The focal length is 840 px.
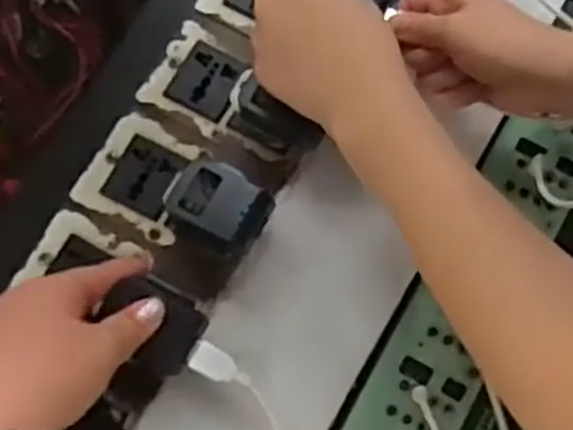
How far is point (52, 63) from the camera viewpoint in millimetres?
660

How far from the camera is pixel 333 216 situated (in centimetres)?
50.1

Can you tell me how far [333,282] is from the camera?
0.494 m

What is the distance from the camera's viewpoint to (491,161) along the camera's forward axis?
500 mm

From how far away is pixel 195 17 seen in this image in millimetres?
542

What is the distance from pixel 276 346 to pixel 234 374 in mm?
48

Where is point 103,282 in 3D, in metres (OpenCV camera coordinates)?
(-0.087, 0.032, 0.443)

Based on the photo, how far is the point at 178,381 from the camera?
49.5 centimetres

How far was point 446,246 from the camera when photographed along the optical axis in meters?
0.353

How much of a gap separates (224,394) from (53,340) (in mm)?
136

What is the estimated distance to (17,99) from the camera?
0.657m

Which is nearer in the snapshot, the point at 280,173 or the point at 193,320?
the point at 193,320

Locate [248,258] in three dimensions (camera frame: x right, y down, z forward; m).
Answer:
(-0.019, 0.025, 0.505)

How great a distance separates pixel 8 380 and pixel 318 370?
0.182 m

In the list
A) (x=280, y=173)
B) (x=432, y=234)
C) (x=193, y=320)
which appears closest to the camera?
(x=432, y=234)

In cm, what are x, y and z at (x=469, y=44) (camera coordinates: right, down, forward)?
(9.4, -8.7, 41.6)

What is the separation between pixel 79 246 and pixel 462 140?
0.235m

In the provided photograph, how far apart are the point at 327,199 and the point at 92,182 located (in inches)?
5.57

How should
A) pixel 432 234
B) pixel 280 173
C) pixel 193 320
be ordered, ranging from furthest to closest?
pixel 280 173 > pixel 193 320 > pixel 432 234

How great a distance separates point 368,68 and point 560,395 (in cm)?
16.9

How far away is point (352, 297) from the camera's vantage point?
1.612 ft

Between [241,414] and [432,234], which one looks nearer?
[432,234]
